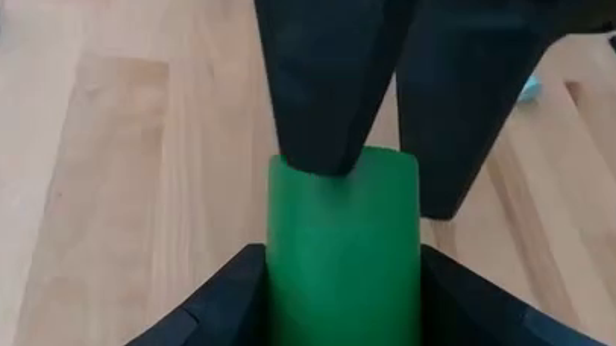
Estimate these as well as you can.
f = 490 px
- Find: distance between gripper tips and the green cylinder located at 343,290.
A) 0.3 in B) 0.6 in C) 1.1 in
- C
